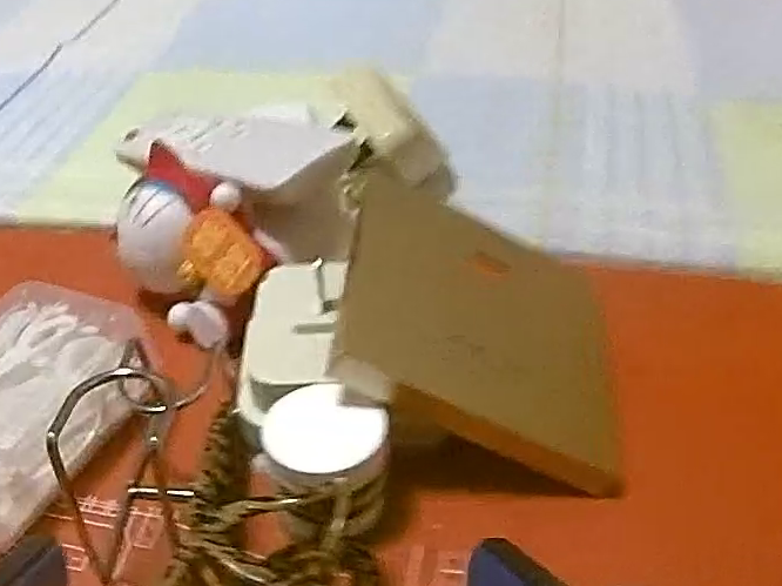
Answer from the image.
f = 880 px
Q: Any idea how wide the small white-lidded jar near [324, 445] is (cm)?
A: 3.1 cm
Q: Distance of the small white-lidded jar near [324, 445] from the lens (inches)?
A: 8.4 in
